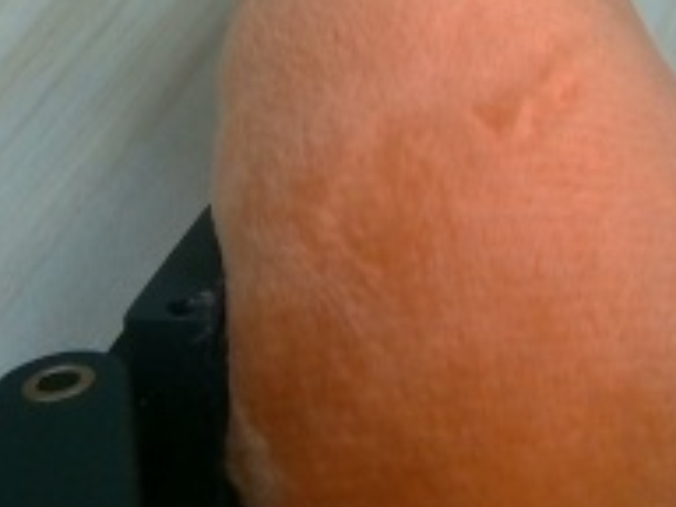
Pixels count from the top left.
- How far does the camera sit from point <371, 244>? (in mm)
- 70 millimeters
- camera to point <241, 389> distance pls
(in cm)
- 7.4 centimeters
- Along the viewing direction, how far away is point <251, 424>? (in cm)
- 7.2 centimeters
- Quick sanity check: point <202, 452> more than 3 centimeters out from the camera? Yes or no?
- yes
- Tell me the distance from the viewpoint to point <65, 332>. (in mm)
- 133 millimeters
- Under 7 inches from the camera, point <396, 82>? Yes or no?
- yes
